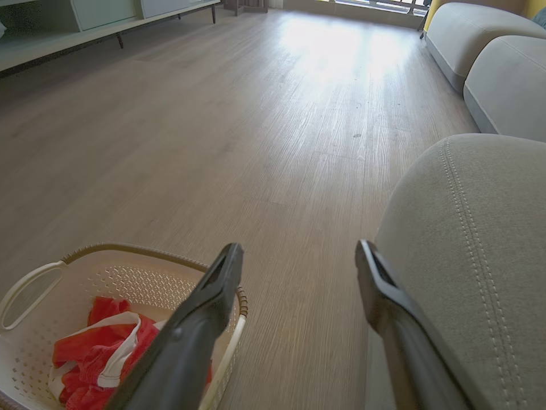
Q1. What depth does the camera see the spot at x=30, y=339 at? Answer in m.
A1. 0.401 m

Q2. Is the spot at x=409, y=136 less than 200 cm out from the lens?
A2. Yes

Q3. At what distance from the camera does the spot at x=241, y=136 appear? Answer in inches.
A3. 40.1 in

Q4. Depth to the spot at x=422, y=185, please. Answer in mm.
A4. 365 mm

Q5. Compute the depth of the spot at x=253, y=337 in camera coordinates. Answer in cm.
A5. 50.7 cm

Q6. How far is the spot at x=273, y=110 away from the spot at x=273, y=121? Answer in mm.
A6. 96 mm

